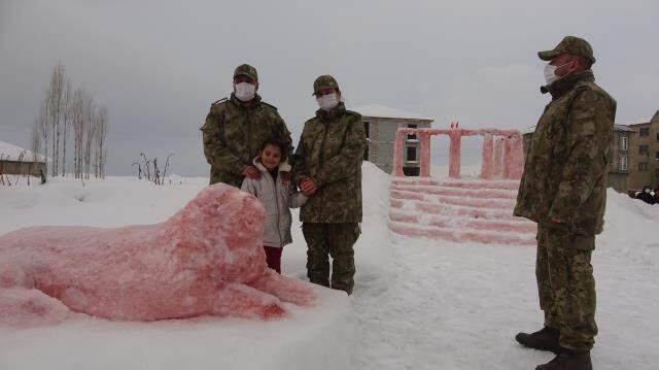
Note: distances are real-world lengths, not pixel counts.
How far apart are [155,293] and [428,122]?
32.6 meters

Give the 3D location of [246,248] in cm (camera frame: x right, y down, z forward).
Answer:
(-52, 40, 281)

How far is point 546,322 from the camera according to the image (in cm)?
328

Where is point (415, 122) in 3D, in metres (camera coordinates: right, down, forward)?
(6.36, -4.64, 32.94)

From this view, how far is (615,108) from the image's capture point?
114 inches

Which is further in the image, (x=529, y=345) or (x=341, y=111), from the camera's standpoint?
(x=341, y=111)

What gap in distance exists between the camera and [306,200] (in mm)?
3873

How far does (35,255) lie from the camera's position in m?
2.62

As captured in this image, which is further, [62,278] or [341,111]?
[341,111]

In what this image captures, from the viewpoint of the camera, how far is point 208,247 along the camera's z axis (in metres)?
2.64

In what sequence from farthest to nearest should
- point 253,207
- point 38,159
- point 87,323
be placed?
point 38,159
point 253,207
point 87,323

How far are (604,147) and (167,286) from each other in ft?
9.04

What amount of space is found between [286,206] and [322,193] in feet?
1.08

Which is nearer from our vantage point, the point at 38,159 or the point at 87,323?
the point at 87,323

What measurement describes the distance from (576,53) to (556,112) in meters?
0.43

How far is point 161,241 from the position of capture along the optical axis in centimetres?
268

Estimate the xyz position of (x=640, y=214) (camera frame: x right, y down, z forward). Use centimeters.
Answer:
(754, 72, 1079)

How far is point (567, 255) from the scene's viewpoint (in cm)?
290

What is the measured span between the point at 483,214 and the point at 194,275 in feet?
26.8

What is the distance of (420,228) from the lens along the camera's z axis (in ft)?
29.7

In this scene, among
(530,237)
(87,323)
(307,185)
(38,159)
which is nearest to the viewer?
(87,323)

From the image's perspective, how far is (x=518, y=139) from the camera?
1355 centimetres

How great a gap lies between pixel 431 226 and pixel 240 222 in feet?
23.1
